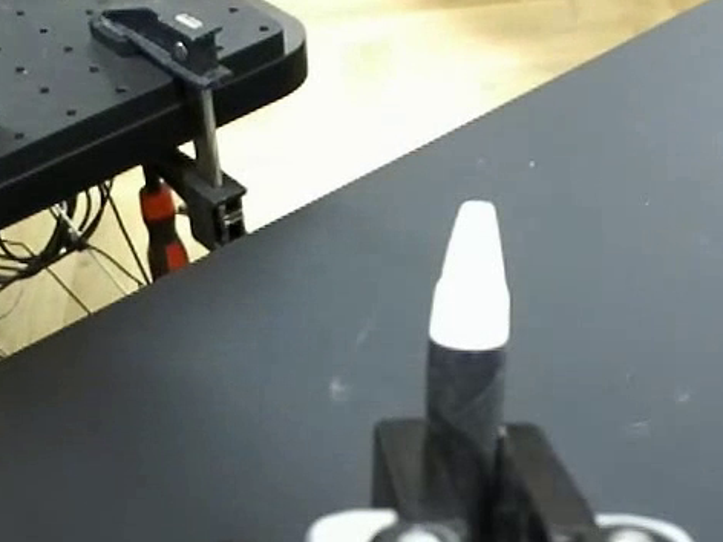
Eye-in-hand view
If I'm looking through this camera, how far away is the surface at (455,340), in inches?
about 6 in

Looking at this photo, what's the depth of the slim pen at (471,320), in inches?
about 6 in

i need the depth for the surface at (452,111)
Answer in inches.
about 82 in

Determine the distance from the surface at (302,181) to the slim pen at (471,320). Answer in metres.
about 1.78 m

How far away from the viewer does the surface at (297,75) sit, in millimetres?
about 648 mm

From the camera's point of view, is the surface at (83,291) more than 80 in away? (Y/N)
N

